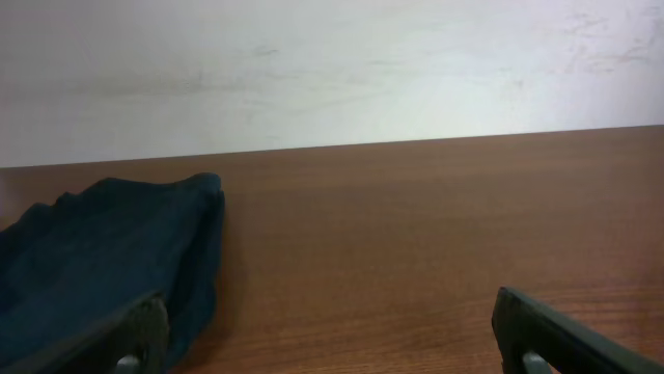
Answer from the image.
Euclidean distance, fingertips → the dark garment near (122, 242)? Use a full sentence.
The Euclidean distance from the gripper fingertips to the dark garment is 30.8 cm.

